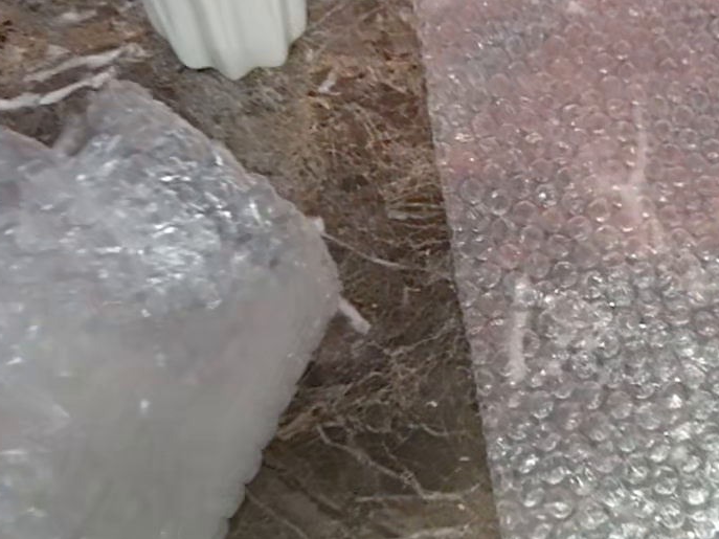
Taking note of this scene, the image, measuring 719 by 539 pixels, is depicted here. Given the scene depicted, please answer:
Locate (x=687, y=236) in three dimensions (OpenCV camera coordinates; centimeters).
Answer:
(12.7, -1.2, 25.3)

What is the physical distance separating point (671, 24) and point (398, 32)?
118mm

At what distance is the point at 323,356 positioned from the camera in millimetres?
248

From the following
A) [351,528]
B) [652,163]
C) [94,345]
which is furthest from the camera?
[652,163]

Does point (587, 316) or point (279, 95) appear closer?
point (587, 316)

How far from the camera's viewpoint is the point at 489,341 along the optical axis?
0.246 m

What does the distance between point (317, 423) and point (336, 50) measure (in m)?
0.135

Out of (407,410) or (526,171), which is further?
(526,171)

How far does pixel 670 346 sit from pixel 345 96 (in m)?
0.152

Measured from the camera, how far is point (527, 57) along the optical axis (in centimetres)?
28.0

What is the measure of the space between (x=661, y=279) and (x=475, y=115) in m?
0.094

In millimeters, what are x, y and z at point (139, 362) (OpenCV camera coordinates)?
(-46, 19, 169)

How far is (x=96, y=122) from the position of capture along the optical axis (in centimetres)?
17.5

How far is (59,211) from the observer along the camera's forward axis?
171 millimetres

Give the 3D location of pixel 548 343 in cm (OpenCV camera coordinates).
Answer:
(6.9, 2.5, 24.4)

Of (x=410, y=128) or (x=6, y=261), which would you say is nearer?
(x=6, y=261)

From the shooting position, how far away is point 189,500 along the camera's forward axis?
177mm

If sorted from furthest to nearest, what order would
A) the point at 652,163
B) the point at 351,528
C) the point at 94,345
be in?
the point at 652,163, the point at 351,528, the point at 94,345

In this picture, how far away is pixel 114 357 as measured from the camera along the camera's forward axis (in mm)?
168

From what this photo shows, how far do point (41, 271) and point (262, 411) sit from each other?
2.31 inches

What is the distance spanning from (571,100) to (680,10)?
6.9cm

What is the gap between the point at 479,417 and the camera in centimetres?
23.9

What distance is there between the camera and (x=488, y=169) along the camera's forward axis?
266 millimetres
